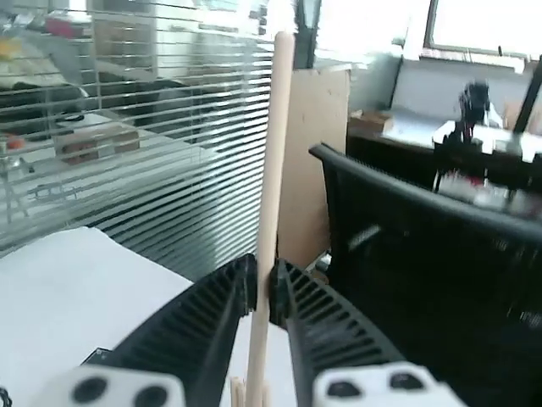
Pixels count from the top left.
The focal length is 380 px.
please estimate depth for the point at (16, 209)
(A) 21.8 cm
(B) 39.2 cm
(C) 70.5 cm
C
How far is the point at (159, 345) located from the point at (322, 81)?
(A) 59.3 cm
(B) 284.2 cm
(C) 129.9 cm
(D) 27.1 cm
C
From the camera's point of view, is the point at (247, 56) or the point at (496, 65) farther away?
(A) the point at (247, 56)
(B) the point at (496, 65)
B
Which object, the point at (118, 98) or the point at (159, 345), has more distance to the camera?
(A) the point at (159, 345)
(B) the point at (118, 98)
B
